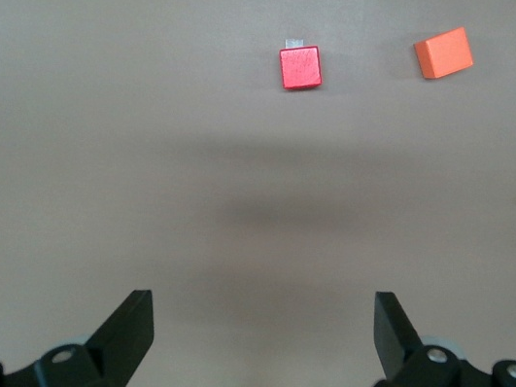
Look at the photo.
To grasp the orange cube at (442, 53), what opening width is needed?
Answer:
Roughly 2.5 inches.
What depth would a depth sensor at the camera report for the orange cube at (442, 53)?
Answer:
Roughly 18.4 inches.
